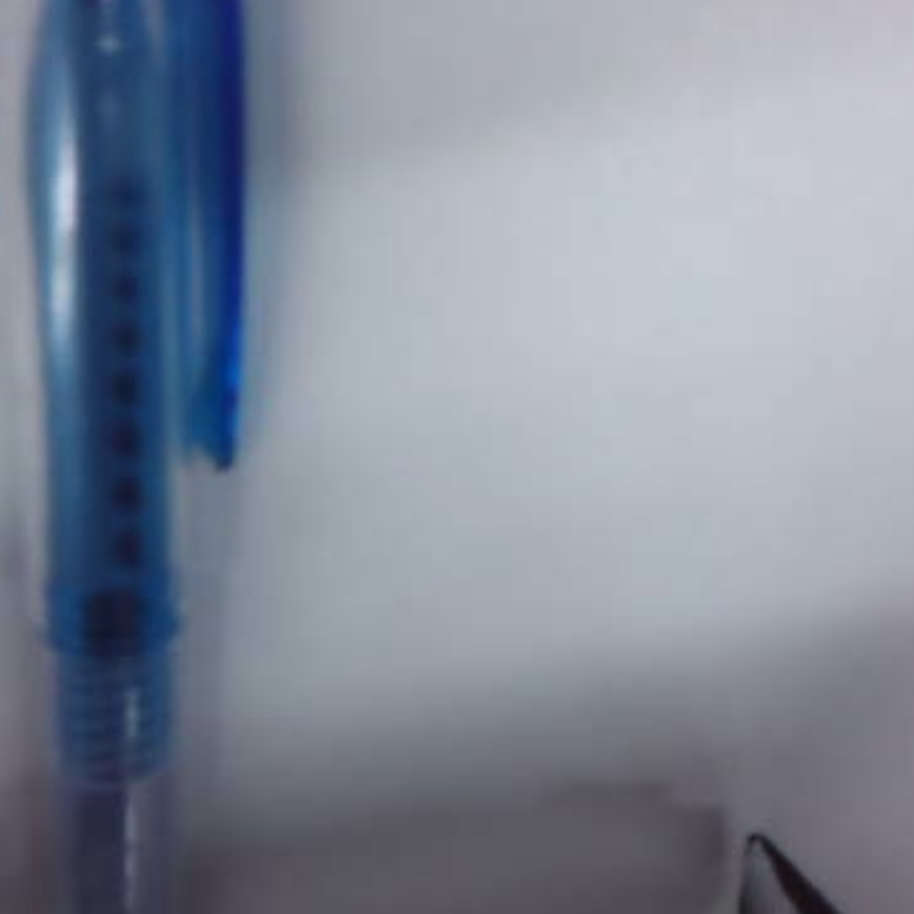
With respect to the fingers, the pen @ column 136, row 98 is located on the left.
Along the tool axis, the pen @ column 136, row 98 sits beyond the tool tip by 0.018 m.
